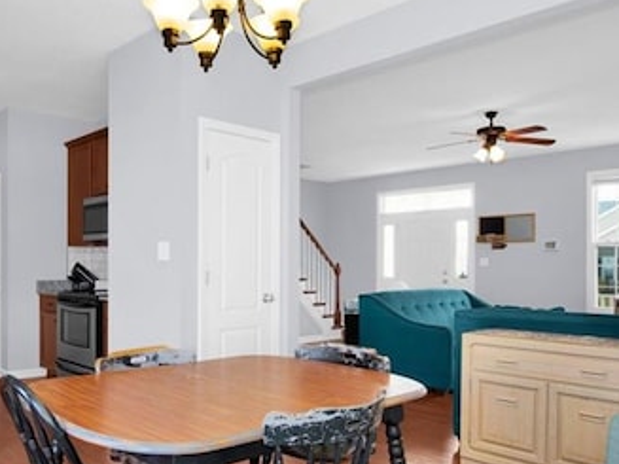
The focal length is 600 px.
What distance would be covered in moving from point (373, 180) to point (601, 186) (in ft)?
11.2

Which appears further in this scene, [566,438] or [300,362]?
[566,438]

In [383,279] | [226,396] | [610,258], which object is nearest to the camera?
[226,396]

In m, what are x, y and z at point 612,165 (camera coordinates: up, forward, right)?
(0.78, 8.01, 3.60)

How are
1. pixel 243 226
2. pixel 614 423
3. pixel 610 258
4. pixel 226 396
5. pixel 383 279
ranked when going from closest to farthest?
pixel 226 396 → pixel 614 423 → pixel 243 226 → pixel 610 258 → pixel 383 279

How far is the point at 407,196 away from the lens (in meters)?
10.1

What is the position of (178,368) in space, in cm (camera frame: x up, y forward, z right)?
(-57, 243, -55)

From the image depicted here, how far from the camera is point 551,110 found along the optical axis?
20.6 feet

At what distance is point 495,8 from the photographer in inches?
126

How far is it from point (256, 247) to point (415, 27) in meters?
1.60

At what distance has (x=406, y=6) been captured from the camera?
3.54 meters

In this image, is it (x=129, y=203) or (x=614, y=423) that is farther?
(x=129, y=203)

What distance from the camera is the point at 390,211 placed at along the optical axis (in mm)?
10246

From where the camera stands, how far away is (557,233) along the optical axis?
8396 mm

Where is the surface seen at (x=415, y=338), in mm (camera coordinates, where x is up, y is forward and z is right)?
(-964, 5591, 925)

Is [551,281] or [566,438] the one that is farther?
[551,281]

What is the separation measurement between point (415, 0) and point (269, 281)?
6.15 ft

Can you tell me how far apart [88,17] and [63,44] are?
54 centimetres

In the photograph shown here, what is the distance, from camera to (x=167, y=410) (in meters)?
1.75

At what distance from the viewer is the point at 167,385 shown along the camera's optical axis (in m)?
2.09

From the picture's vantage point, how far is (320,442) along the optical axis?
154 cm

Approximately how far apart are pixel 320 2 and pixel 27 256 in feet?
12.6

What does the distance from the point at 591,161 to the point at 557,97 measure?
273 cm
